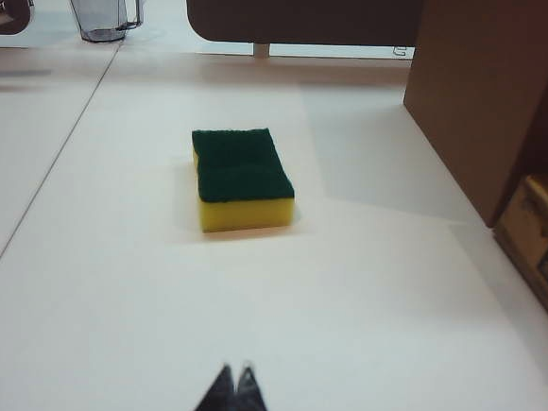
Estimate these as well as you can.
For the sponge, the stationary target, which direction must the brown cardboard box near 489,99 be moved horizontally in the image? left
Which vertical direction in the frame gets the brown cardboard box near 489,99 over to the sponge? down
